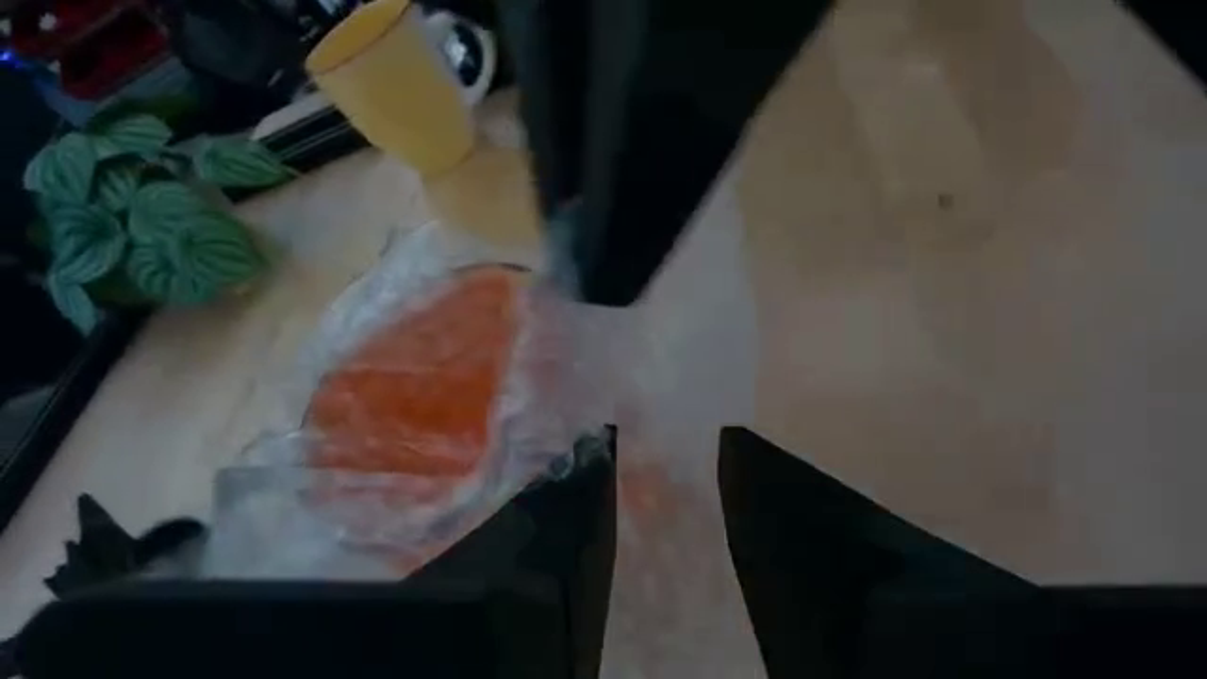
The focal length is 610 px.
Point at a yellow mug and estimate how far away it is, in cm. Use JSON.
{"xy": [380, 66], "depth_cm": 39.3}
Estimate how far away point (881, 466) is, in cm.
20.6
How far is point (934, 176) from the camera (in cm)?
26.6
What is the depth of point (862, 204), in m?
0.274
